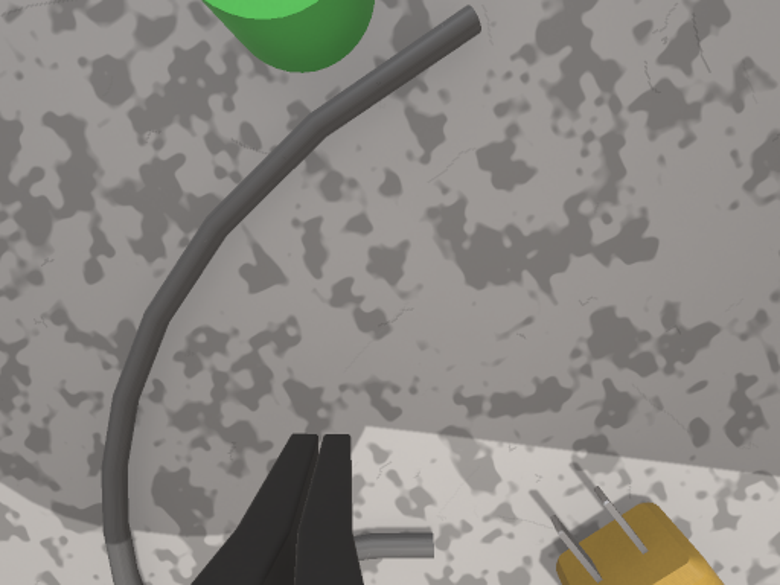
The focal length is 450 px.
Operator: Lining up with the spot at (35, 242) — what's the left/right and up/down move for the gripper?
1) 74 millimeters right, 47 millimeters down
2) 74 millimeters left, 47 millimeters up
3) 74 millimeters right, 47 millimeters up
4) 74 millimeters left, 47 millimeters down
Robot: 2) 74 millimeters left, 47 millimeters up
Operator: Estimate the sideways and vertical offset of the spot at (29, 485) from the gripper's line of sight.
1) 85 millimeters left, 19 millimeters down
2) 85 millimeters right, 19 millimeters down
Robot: 1) 85 millimeters left, 19 millimeters down
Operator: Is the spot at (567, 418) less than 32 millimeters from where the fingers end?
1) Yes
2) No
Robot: 2) No
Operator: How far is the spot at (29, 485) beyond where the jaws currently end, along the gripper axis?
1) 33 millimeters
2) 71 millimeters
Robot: 1) 33 millimeters
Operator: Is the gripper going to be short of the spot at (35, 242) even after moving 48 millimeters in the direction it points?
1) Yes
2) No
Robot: 2) No
